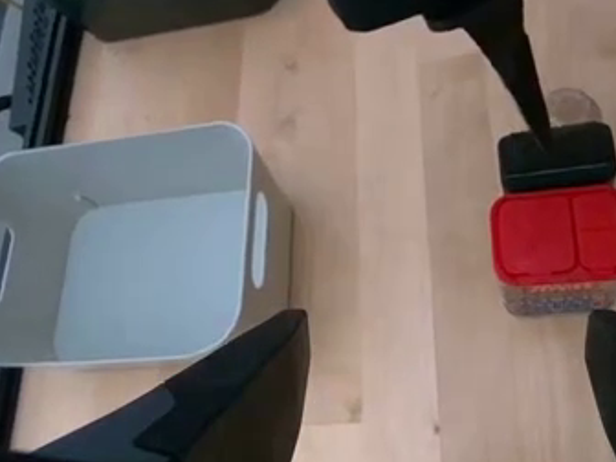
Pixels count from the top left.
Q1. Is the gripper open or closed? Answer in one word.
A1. Open

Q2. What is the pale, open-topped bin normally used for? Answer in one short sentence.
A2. It is normally used for storing or carrying things.

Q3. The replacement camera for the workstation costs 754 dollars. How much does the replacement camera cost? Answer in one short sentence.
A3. The replacement camera costs 754 dollars.

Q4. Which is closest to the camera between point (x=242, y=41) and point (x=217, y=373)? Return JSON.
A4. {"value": "point (x=217, y=373)"}

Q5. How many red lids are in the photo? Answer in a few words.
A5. One red lid

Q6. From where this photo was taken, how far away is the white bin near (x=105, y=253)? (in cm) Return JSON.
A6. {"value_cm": 46.1}

